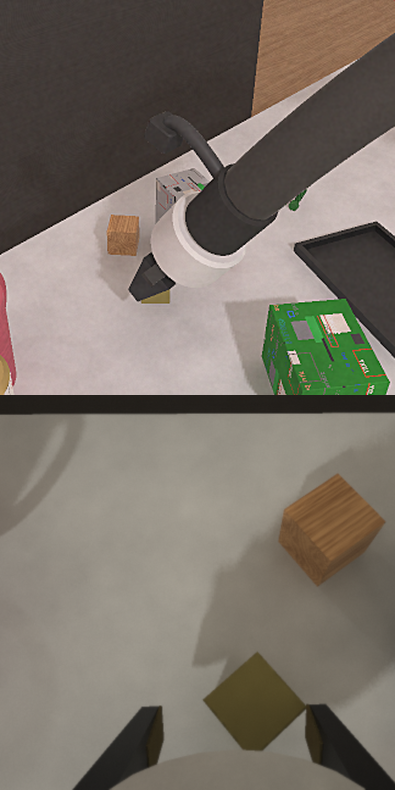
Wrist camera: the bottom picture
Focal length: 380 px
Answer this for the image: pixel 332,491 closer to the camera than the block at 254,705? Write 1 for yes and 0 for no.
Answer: 0
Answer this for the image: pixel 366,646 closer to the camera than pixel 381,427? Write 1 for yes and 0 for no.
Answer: 1
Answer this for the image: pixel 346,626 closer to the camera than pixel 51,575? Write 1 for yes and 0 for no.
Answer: 1
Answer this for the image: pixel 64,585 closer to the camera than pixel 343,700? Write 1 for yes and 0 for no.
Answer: 0
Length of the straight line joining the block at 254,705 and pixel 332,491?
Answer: 10.8 centimeters
